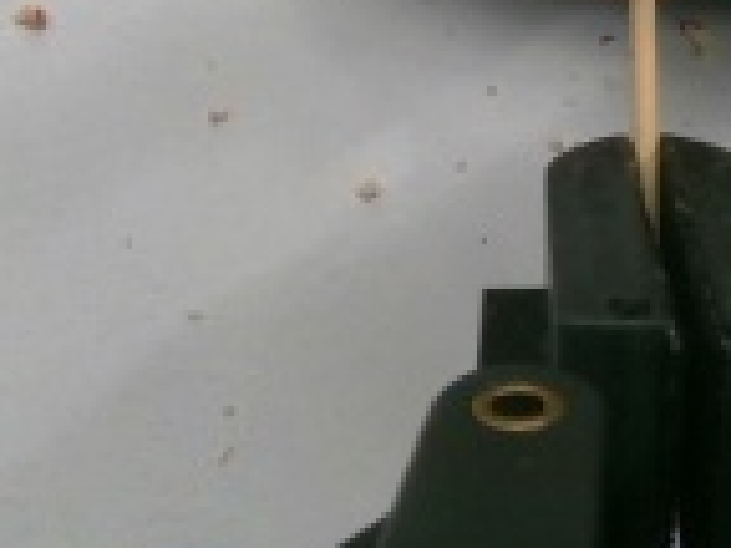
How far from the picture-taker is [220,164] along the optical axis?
15.1 cm

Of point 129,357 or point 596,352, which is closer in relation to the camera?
point 596,352

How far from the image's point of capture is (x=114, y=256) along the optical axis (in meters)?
0.145

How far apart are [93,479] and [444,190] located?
0.182 feet

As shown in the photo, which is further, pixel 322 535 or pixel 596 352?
pixel 322 535

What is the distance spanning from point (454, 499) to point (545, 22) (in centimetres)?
11.3

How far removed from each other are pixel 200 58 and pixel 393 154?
1.26 inches

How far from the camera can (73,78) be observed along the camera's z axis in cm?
15.9

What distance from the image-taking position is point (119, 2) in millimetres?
166

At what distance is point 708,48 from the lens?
160 mm

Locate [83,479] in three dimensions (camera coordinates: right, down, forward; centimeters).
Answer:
(-3.1, 2.2, 13.2)

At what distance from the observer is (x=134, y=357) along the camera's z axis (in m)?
0.138

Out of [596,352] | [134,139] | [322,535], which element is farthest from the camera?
[134,139]

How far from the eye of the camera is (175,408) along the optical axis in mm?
135

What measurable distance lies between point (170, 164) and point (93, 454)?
40mm

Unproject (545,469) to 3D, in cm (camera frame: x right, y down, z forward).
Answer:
(1.1, 1.2, 6.6)

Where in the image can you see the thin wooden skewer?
(637,58)

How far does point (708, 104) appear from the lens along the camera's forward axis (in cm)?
15.5
